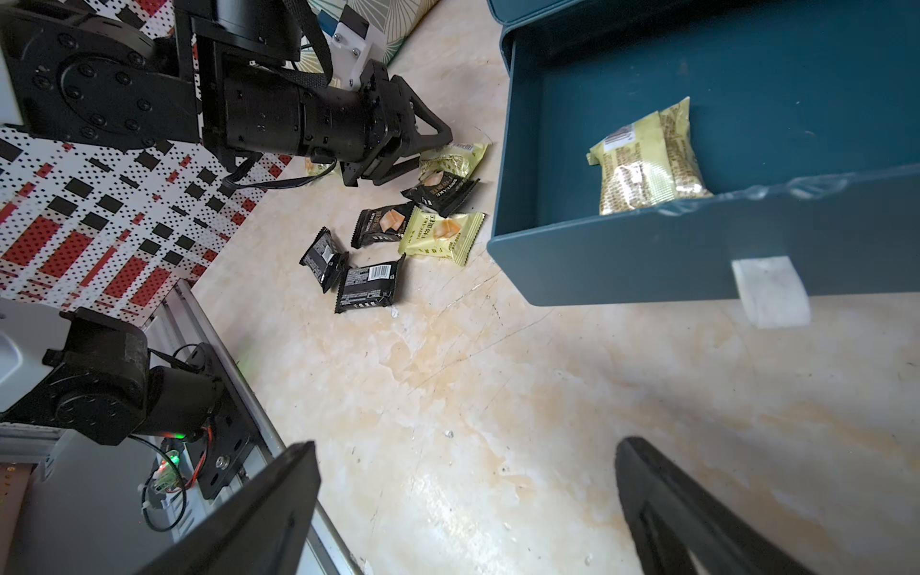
Is the separation between the yellow packet at 436,236 and the tool tip below 0.1 metres? Yes or no?
No.

